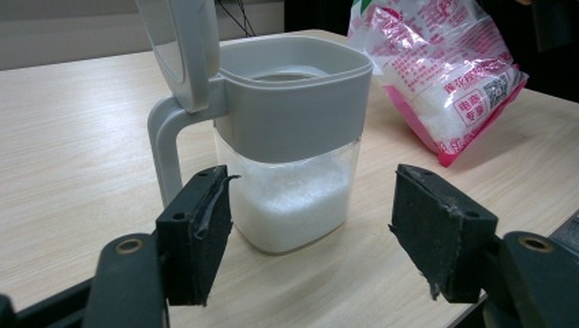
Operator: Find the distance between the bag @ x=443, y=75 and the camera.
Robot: Somewhere near 10.3 in.
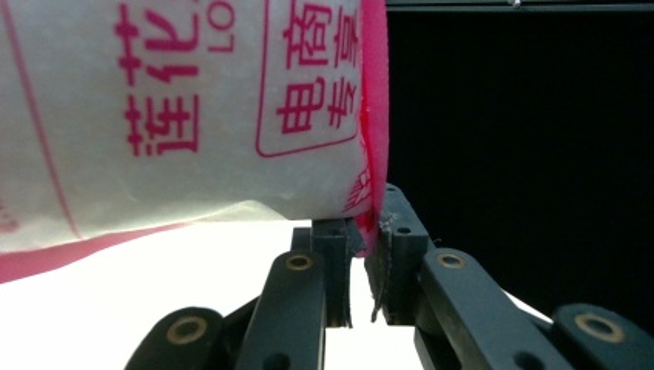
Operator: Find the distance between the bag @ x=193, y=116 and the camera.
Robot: Somewhere near 2.3 in.
